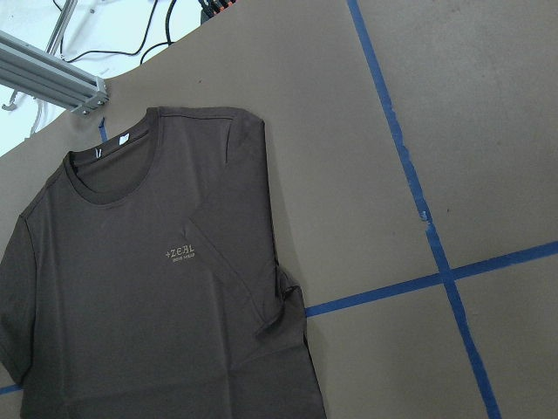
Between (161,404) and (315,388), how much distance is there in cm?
20.8

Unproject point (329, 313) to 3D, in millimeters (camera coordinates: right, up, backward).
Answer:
(51, -109, -416)

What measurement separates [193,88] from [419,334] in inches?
15.97

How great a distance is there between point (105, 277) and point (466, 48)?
0.525 metres

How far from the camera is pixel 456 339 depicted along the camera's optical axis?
0.359 m

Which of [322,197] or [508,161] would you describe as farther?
[322,197]

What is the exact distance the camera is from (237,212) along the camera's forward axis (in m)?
0.483

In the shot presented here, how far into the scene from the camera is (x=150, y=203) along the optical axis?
54.9cm

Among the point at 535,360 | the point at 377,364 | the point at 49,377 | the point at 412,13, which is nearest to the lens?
the point at 535,360

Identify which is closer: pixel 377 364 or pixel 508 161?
pixel 508 161

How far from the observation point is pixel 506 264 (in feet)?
1.146

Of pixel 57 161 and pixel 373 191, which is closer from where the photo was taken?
pixel 373 191

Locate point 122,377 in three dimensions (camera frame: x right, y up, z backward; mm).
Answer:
(-207, -222, -528)

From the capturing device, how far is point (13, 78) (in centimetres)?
51.4

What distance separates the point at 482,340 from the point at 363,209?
158 millimetres

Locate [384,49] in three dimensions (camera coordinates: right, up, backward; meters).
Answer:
(0.111, 0.168, -0.426)

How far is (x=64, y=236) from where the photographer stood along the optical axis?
620 mm

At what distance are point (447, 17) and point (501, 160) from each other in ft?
0.507

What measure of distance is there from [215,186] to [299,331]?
0.664 ft

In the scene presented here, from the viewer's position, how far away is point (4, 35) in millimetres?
476

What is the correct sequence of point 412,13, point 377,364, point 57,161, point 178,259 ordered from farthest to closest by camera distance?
point 57,161, point 178,259, point 412,13, point 377,364

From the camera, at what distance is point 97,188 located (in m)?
0.603

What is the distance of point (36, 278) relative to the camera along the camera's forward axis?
0.641 m
